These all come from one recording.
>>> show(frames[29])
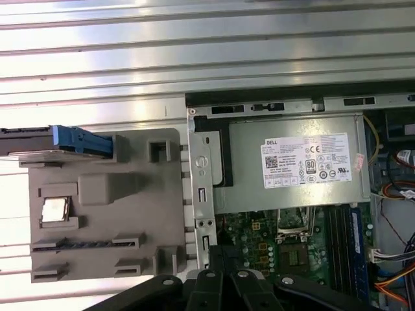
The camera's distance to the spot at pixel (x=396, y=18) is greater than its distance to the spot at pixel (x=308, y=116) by 0.18 meters.
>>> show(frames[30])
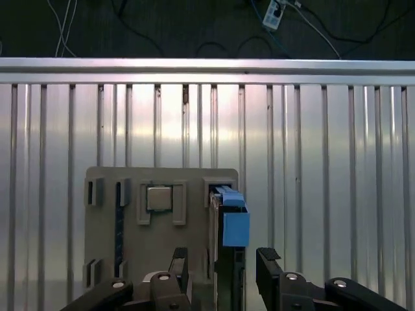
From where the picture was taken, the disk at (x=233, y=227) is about 0.20 meters away.
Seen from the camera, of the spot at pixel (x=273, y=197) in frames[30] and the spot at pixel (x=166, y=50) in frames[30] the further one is the spot at pixel (x=166, y=50) in frames[30].
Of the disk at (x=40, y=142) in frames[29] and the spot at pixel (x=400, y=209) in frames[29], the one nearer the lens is the disk at (x=40, y=142) in frames[29].
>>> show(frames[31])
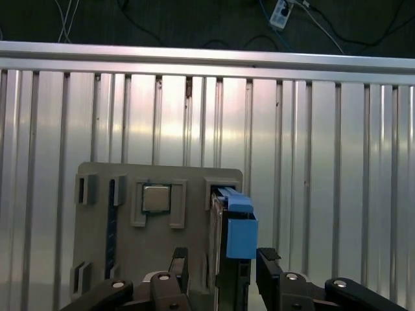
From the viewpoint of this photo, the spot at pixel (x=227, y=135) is 0.34 meters away.
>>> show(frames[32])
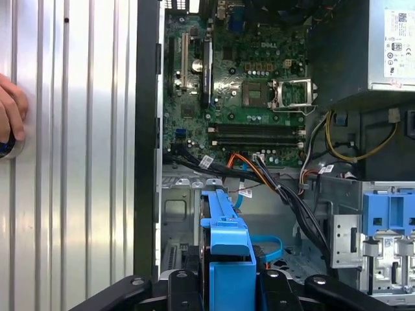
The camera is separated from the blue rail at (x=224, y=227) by 0.13 meters.
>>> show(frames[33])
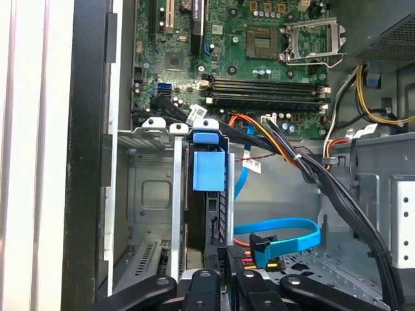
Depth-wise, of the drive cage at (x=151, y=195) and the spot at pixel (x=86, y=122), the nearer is the spot at pixel (x=86, y=122).
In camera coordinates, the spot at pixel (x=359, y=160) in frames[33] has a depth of 0.27 meters.
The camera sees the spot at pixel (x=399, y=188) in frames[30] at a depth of 0.37 meters.
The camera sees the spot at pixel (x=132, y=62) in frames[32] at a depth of 0.43 meters.
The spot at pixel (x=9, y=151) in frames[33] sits 0.31 meters from the camera.
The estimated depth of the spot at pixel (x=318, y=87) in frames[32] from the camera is 0.40 meters.
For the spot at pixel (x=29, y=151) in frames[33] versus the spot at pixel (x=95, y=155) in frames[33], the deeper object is the spot at pixel (x=29, y=151) in frames[33].
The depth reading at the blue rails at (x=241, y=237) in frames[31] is 0.17 meters.
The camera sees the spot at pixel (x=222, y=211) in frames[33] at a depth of 0.18 meters.
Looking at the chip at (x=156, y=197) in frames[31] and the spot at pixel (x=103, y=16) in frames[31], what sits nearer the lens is the chip at (x=156, y=197) in frames[31].
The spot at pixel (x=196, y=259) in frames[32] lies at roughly 0.14 meters from the camera.
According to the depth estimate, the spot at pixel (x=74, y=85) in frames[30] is 0.36 meters from the camera.
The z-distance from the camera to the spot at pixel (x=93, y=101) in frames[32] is 0.42 meters.
